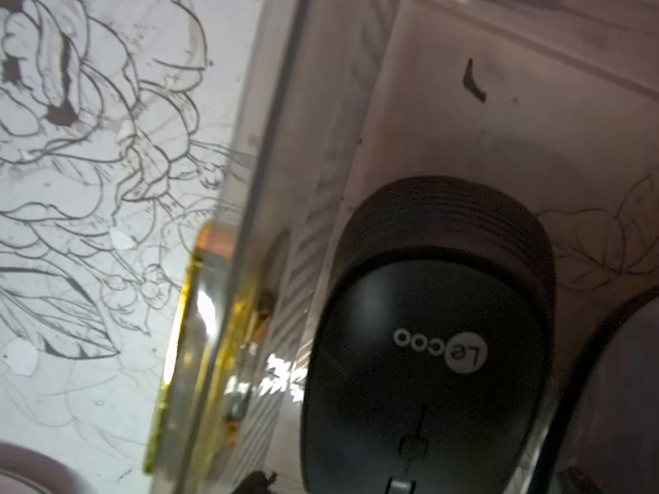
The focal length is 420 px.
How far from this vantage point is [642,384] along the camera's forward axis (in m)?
0.089

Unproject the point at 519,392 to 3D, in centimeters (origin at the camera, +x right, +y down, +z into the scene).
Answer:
(4.5, 3.2, 9.1)

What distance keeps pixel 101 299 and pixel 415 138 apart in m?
0.109

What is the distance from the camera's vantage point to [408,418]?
97 millimetres

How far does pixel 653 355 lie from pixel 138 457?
0.547 ft

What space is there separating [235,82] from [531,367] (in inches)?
4.23

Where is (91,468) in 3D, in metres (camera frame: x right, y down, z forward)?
(-0.080, 0.073, 0.164)

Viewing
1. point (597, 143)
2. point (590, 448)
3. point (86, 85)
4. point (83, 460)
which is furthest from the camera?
point (83, 460)

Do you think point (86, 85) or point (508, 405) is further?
point (86, 85)

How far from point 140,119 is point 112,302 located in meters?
0.054

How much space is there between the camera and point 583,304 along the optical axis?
0.124 metres

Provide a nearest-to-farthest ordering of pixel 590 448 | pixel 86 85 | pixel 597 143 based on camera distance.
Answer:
pixel 590 448 → pixel 597 143 → pixel 86 85

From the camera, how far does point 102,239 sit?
0.145m

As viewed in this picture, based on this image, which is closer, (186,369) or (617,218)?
(617,218)

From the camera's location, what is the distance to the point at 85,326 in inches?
5.99

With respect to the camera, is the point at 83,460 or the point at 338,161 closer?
the point at 338,161

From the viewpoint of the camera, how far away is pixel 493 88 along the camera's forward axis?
0.381 ft

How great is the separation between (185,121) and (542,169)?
10.6 centimetres

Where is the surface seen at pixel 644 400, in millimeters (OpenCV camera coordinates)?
(77, 35, 89)

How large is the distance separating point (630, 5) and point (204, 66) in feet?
0.399

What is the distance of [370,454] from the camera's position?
0.102 meters

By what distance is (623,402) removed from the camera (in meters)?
0.090

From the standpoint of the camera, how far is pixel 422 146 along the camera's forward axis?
0.123 metres
